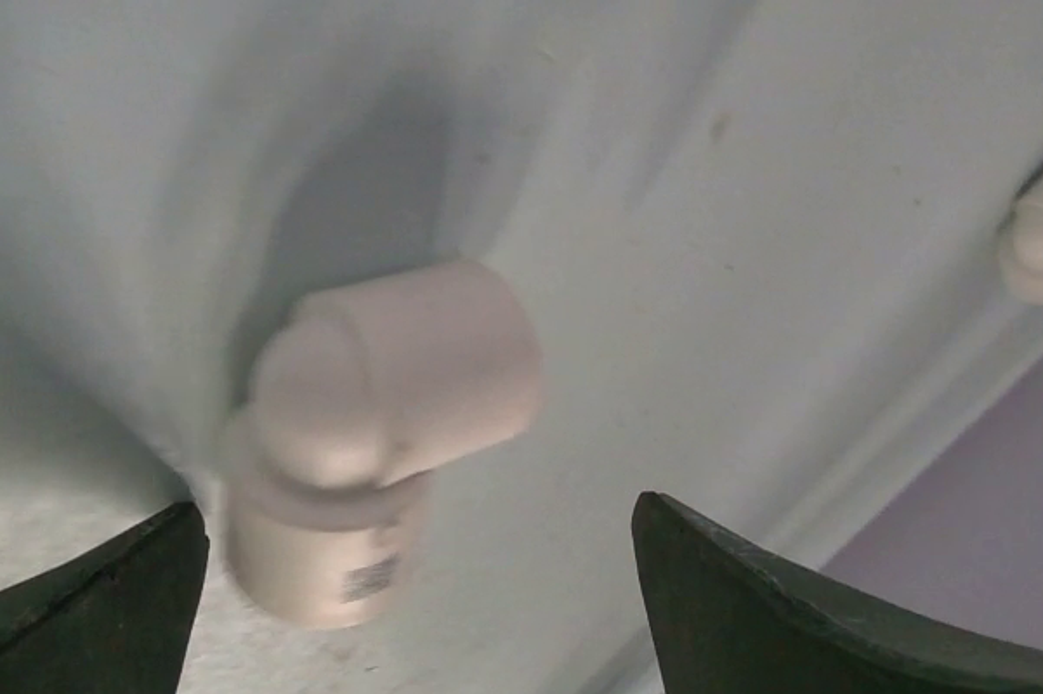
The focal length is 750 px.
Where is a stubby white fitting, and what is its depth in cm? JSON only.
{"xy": [393, 386], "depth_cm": 11.9}
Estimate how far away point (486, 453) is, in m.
0.201
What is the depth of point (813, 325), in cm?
26.6
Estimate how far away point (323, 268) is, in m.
0.128
